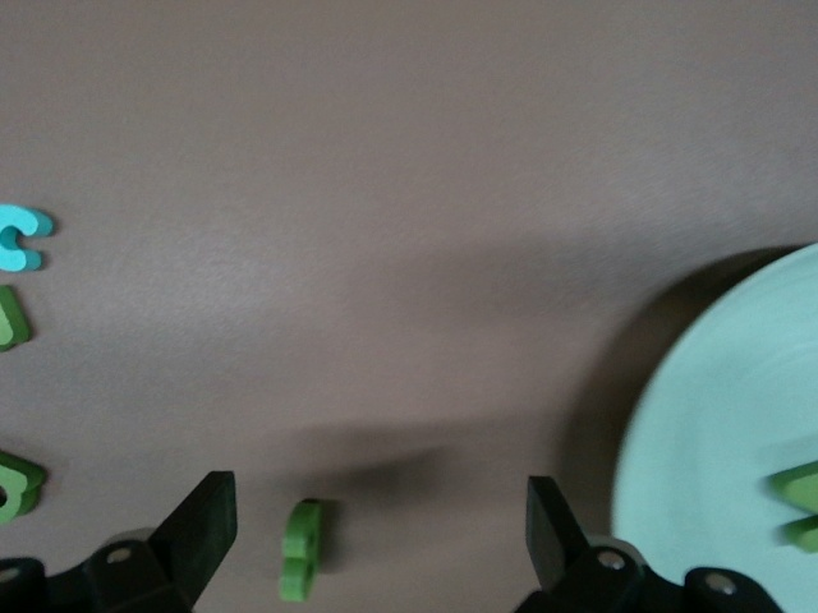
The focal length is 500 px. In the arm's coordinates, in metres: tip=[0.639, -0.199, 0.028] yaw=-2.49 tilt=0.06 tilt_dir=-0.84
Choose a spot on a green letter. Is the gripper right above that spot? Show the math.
Green letter: at (302, 551)
Going straight down, the gripper lands at: (388, 463)
Offset right in the image ≈ -0.031 m
Offset up in the image ≈ -0.026 m
Image right, in the arm's axes = (cos(yaw), sin(yaw)) = (cos(-2.49), sin(-2.49)) = (-0.795, -0.606)
Image up, in the arm's axes = (-sin(yaw), cos(yaw)) = (0.606, -0.795)
Move = offset right * image right + offset up * image up = -0.031 * (-0.795, -0.606) + (-0.026) * (0.606, -0.795) = (0.009, 0.039) m
Goal = tip + move = (0.639, -0.199) + (0.009, 0.039) = (0.648, -0.160) m
Length of the move = sqrt(0.009^2 + 0.039^2) = 0.040 m
Lined up (within 0.02 m)? 0.040 >= 0.02, so no
